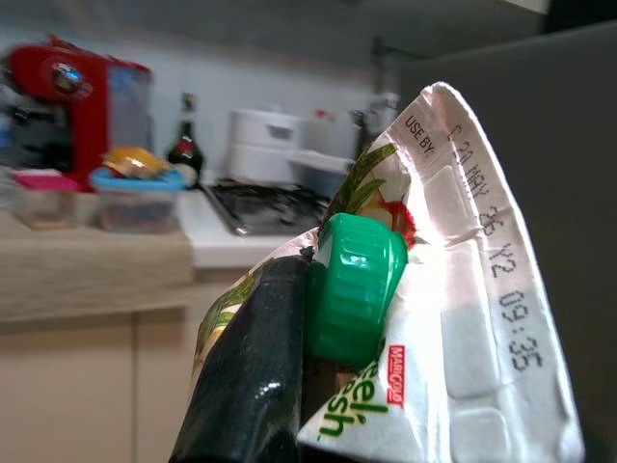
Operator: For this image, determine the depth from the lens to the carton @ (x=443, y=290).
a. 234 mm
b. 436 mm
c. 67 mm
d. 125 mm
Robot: c
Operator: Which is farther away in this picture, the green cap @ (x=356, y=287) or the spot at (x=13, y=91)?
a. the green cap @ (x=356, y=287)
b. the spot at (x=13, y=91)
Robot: b
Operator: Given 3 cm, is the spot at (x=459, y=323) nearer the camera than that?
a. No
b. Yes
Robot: a
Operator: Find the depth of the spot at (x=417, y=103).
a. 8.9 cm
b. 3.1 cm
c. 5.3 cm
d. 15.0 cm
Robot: a
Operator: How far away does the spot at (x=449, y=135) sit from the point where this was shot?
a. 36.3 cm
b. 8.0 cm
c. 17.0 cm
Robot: b
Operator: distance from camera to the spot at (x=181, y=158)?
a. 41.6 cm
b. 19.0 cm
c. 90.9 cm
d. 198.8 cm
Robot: c
